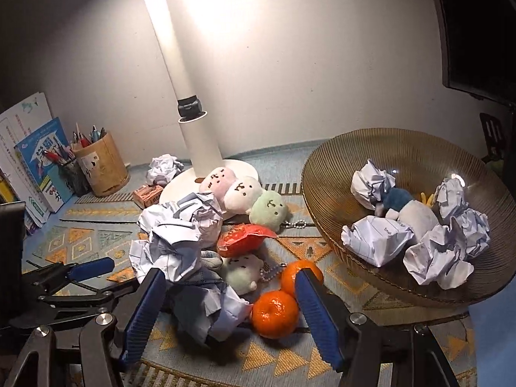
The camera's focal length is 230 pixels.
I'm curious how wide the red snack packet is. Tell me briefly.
Around 2.6 cm across.
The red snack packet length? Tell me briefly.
Looks like 4.7 cm.
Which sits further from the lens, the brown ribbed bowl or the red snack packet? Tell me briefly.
Probably the brown ribbed bowl.
